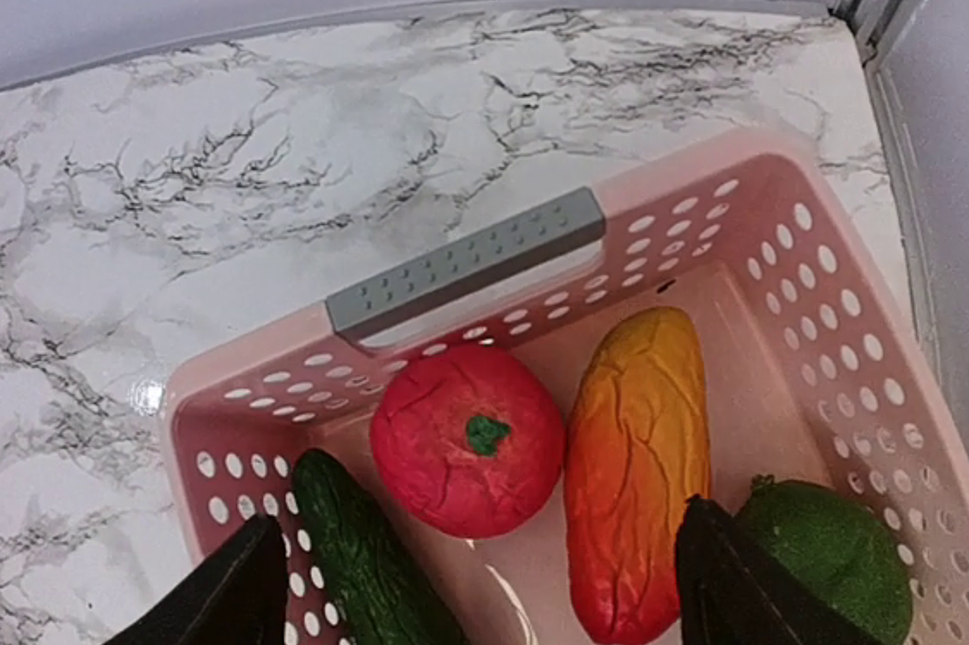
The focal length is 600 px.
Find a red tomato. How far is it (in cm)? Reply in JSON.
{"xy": [467, 441], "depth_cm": 16.1}
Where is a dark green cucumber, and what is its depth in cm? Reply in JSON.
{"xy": [372, 568], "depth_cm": 17.2}
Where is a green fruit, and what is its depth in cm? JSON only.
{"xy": [828, 552], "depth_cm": 13.9}
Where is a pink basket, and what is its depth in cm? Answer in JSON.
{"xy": [499, 251], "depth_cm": 15.8}
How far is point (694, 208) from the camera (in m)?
0.173
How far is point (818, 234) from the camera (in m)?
0.155
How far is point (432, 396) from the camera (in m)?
0.167
